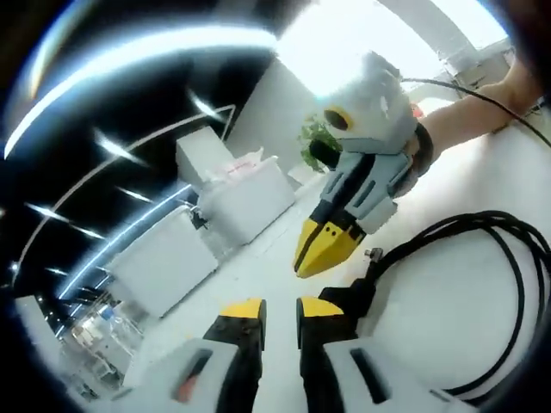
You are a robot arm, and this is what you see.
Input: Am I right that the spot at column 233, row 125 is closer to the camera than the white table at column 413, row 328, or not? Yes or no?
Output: no
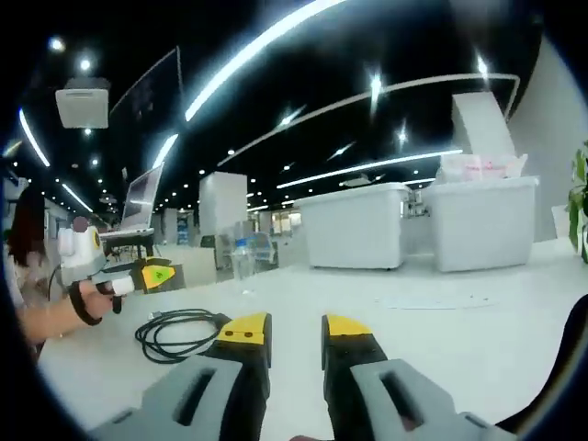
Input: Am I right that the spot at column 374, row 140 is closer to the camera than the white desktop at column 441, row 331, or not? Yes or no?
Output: no
